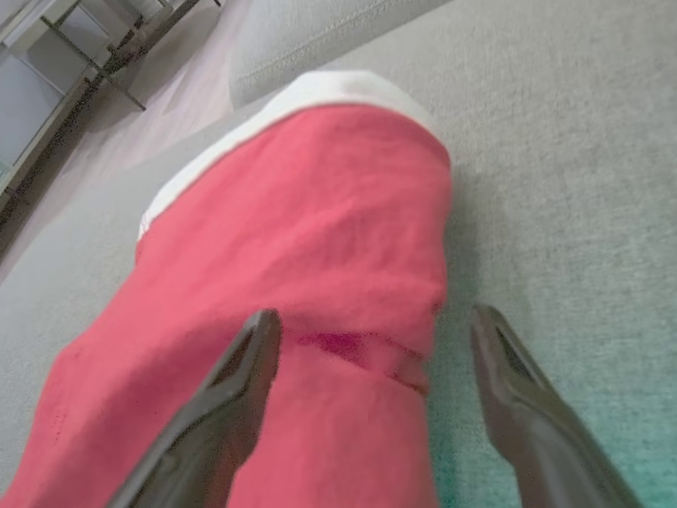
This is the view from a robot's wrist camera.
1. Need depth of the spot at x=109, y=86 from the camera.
277.3cm
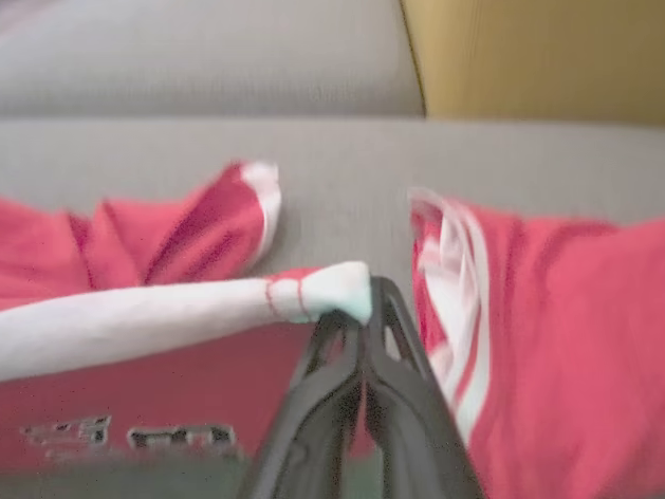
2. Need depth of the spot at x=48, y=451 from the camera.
18.9cm
